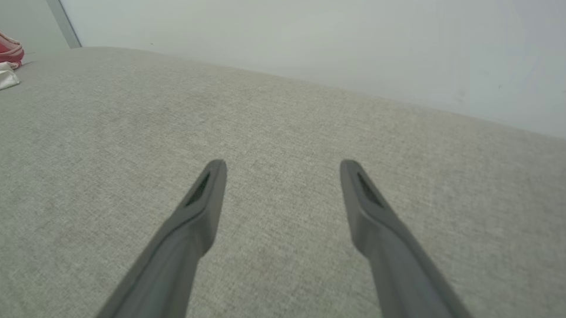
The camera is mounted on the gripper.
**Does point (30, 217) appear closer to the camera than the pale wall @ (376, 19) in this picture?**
Yes.

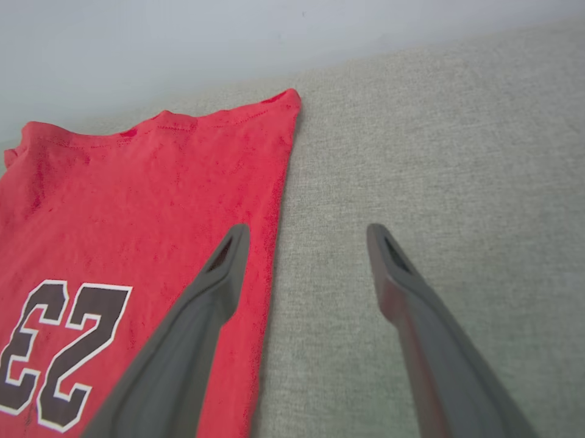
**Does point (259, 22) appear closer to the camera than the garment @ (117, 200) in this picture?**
No.

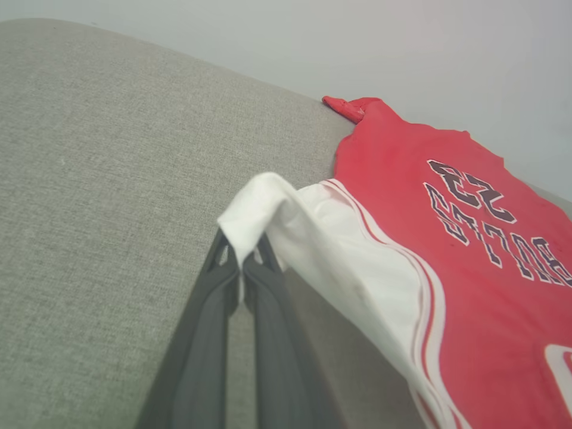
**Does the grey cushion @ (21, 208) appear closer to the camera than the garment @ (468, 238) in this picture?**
Yes.

